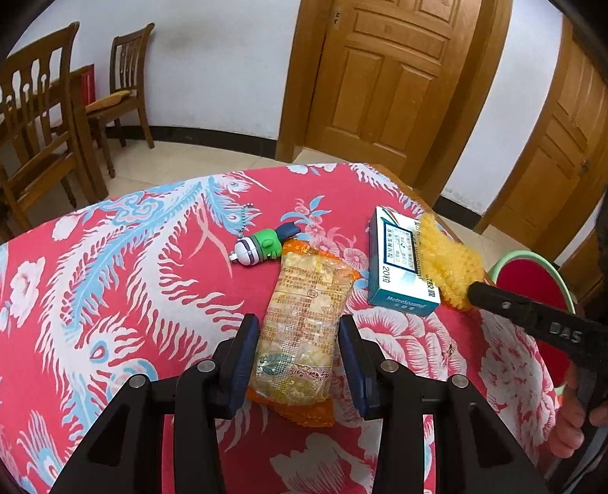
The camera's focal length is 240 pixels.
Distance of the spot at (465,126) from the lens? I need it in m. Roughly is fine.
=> In camera coordinates, the spot at (465,126) has a depth of 0.90 meters.
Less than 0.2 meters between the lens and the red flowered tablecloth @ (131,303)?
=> Yes
